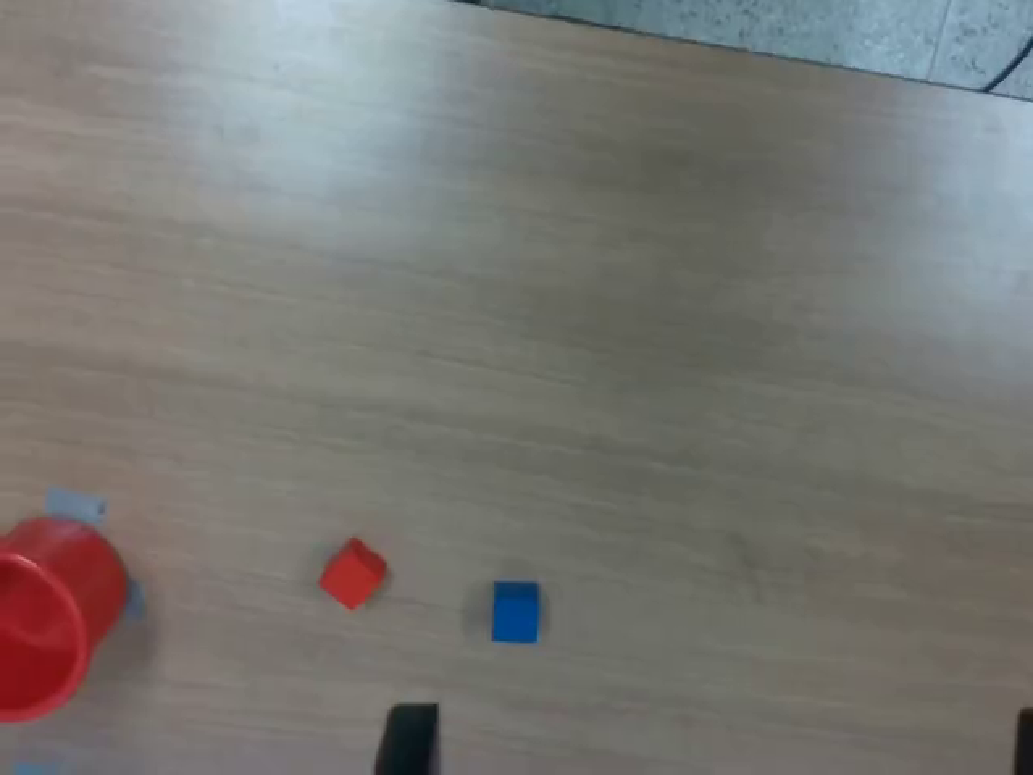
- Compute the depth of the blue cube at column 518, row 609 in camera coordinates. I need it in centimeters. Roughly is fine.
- That's 54 centimeters.
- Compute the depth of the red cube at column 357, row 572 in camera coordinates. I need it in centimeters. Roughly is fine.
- That's 54 centimeters.
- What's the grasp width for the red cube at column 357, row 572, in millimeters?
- Looks like 33 millimeters.
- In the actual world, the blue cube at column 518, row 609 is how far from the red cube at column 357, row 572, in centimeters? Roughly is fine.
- About 9 centimeters.
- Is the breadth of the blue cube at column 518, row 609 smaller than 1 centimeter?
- No.
